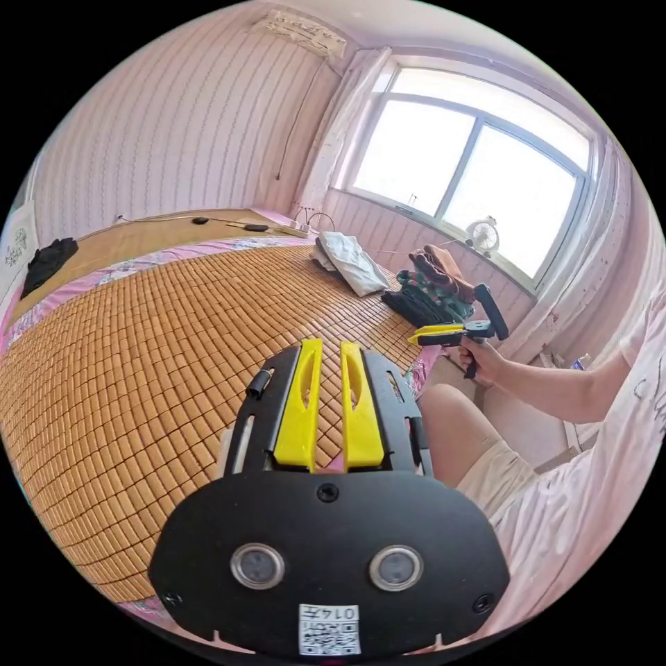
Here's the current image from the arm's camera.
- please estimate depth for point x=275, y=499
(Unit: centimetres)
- 4.2 cm
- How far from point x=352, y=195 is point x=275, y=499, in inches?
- 86.8 in
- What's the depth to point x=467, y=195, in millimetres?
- 1160 mm
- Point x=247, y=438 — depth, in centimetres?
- 6.4 cm
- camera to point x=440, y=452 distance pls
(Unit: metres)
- 0.318 m
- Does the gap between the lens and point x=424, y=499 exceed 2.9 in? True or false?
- false
